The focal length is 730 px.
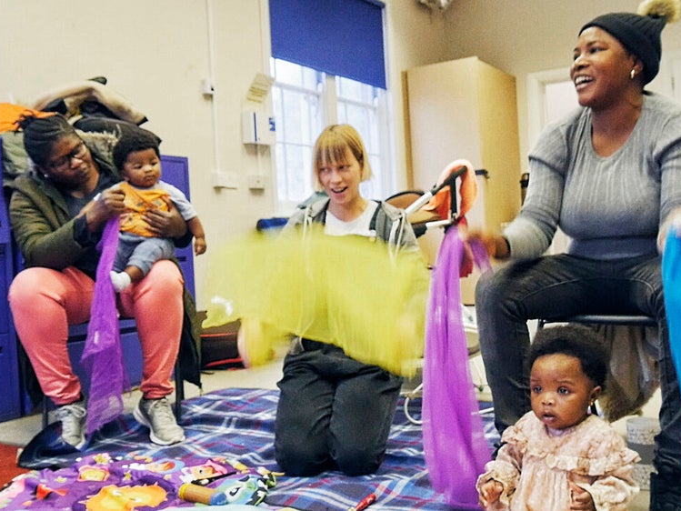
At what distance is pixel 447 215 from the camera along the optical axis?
7.40 feet

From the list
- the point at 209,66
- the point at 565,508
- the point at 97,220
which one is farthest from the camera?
the point at 209,66

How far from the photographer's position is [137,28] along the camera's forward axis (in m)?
3.91

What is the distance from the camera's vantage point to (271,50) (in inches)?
191

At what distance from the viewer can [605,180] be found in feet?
5.19

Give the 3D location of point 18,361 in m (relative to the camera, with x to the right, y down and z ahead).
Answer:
(-1.15, 0.38, 2.66)

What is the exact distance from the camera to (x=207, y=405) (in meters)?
2.62

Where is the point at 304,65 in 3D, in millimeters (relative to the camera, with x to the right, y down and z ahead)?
(-255, -1337, 5151)

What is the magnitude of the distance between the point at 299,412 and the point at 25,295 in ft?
2.93

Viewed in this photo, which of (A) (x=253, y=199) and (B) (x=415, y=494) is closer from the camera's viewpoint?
(B) (x=415, y=494)

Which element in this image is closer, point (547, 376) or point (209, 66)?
point (547, 376)

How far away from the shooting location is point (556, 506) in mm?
1230

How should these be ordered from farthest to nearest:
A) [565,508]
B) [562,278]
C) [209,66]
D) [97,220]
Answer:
1. [209,66]
2. [97,220]
3. [562,278]
4. [565,508]

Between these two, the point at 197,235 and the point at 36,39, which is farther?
the point at 36,39

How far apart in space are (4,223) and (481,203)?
4162mm

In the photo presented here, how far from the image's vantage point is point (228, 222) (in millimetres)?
4385

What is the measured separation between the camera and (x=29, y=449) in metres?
2.07

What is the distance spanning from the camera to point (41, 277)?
2202 millimetres

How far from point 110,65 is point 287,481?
8.79ft

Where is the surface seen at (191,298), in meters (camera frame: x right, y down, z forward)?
(-0.50, 0.15, 2.47)

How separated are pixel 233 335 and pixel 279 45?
225cm

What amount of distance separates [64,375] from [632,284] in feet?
5.30

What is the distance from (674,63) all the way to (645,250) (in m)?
5.32
